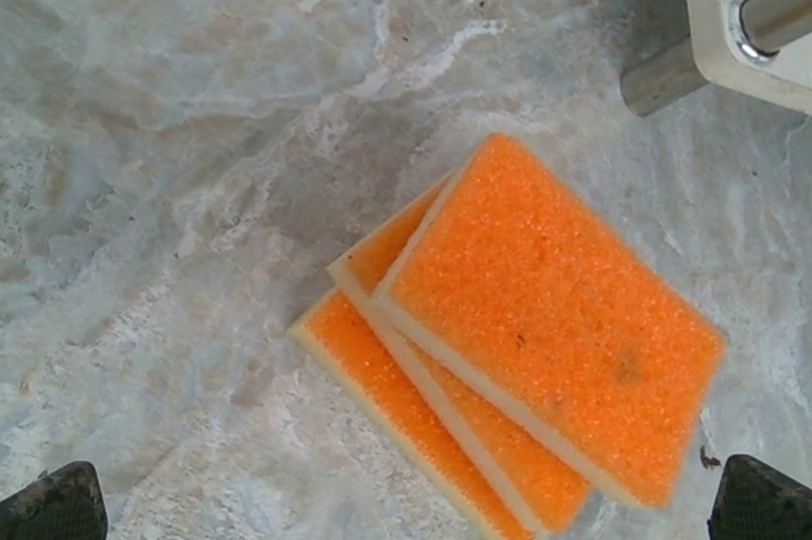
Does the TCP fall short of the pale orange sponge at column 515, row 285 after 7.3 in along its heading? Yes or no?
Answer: No.
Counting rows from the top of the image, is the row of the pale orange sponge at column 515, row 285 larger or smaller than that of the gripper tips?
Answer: Smaller.
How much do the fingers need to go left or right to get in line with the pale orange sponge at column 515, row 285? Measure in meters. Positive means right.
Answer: +0.033
